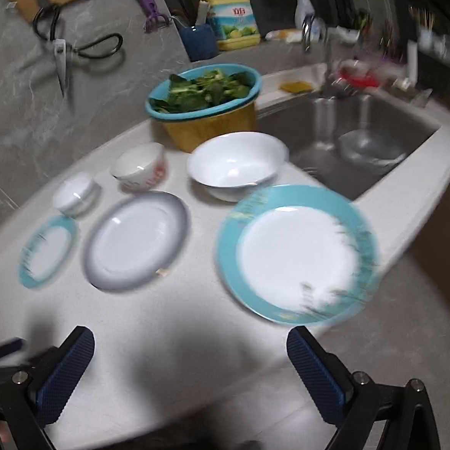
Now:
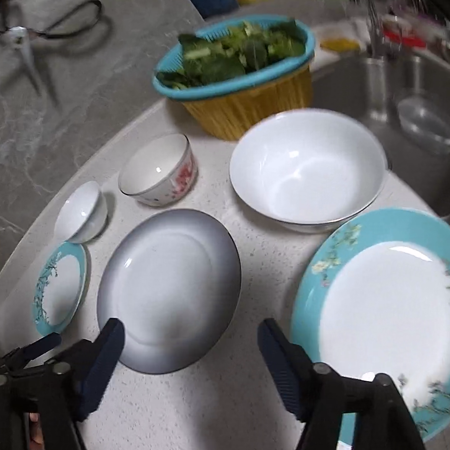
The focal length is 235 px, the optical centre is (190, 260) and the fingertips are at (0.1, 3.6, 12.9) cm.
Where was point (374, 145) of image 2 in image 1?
[280, 149]
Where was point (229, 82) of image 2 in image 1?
[196, 111]
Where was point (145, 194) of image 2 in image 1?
[129, 178]
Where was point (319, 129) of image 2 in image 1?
[249, 144]
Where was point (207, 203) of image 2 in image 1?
[172, 189]
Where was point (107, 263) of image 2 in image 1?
[93, 228]
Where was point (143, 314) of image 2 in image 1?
[118, 256]
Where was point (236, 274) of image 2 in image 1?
[187, 228]
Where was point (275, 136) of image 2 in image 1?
[221, 147]
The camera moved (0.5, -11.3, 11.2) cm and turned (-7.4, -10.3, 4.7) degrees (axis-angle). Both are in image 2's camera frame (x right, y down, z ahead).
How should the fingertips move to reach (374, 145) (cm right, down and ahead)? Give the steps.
Same point in image 1: (280, 149)
Lens distortion: too large to triangulate
Depth ≈ 15.4 cm
Right of the camera ≈ 17.9 cm
Down from the camera ≈ -11.2 cm
From the fingertips = (right, down, depth) − fingertips = (17.9, -11.2, 15.4) − (0.1, 3.6, 12.9) = (17.8, -14.8, 2.5) cm
Between the fingers? no
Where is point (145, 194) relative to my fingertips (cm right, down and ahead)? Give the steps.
Same point in image 1: (129, 178)
Lens distortion: too large to triangulate
Depth ≈ 26.7 cm
Right of the camera ≈ -5.4 cm
Down from the camera ≈ -7.8 cm
From the fingertips = (right, down, depth) − fingertips = (-5.4, -7.8, 26.7) − (0.1, 3.6, 12.9) = (-5.5, -11.4, 13.8) cm
Between the fingers? no
